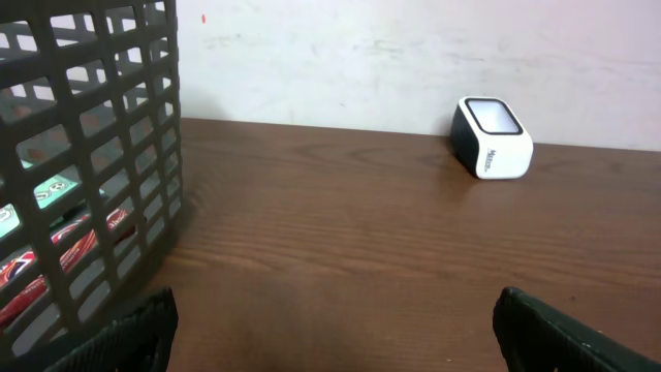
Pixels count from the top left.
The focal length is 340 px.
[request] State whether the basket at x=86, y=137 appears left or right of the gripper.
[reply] Left
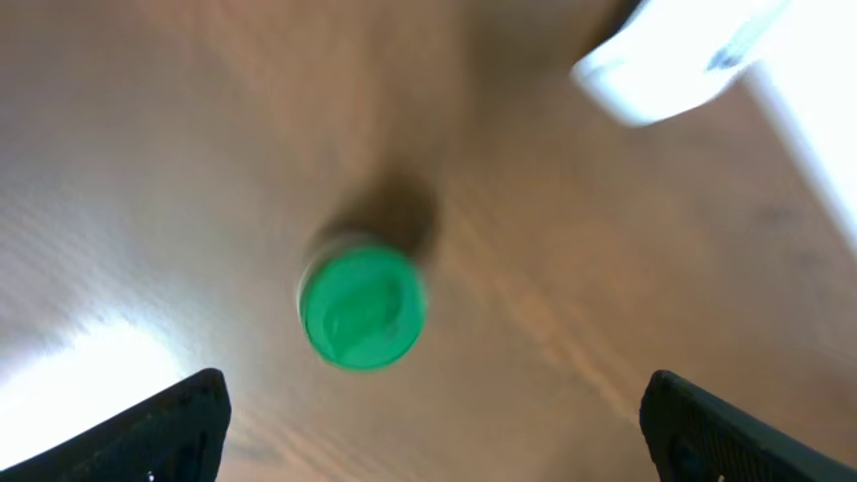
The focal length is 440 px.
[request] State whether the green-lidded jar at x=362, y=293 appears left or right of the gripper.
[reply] Left
